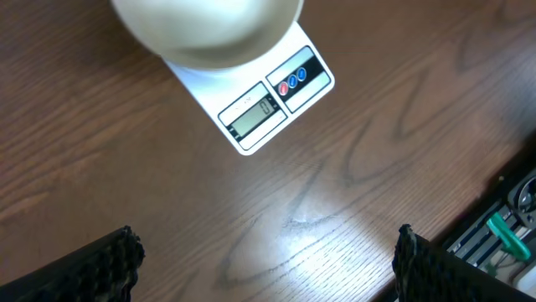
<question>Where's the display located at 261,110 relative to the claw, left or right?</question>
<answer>Should be left.</answer>
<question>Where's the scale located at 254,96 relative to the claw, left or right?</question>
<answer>Should be left.</answer>
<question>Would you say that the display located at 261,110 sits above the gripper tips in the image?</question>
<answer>Yes.</answer>
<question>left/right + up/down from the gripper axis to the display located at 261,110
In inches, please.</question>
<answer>Go 0.4 in left and 1.1 in down.</answer>
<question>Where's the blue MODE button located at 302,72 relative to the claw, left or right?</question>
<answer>Should be right.</answer>
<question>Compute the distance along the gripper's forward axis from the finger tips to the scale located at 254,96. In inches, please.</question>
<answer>It's 9.7 in.</answer>
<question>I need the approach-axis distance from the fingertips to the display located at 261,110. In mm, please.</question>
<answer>Around 244 mm forward.</answer>
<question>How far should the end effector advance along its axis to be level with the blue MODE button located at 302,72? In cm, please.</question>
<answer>Something like 27.0 cm.</answer>
